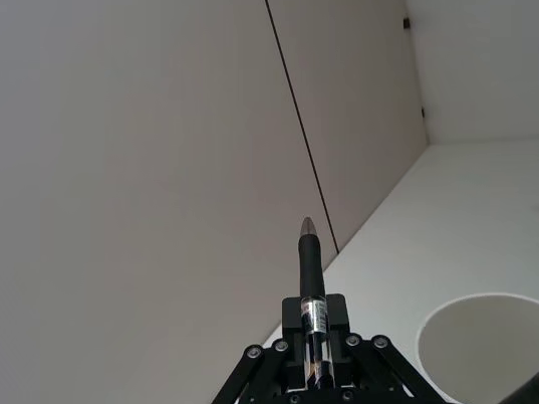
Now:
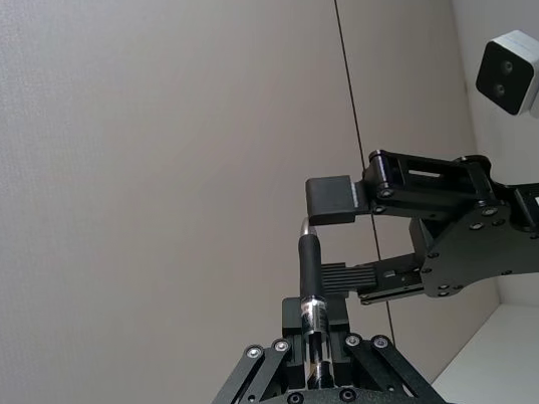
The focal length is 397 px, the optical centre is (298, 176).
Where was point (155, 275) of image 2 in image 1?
[19, 156]
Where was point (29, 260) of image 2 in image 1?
out of view
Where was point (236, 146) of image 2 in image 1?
out of view
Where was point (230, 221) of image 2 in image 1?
[107, 85]
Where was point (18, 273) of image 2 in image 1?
out of view
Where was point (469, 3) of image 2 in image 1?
out of view
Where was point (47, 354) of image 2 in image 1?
out of view
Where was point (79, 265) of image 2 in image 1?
out of view
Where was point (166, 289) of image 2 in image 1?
[39, 170]
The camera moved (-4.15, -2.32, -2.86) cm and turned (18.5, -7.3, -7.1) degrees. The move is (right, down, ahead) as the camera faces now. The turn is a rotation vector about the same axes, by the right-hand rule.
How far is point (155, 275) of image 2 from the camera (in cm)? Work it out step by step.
In image 1: (19, 156)
Lens distortion: small
Corrected for the turn = (19, 156) rotated by (-18.5, 7.3, 7.1) degrees = (80, 253)
Shift in x = 80 - 155 = -75 px
Pixels from centre = 80 - 298 = -218 px
Depth = (focal length * move right - pixels from centre * move ahead) / shift = (397 * (-4.15) - (-218) * (-2.86)) / (-75) = (-1647.55 - 623.48) / (-75) = -2271.03 / (-75) = 30.3 cm
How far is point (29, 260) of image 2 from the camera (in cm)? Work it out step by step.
In image 1: out of view, so can't triangulate
Estimated depth ~ 24.1 cm
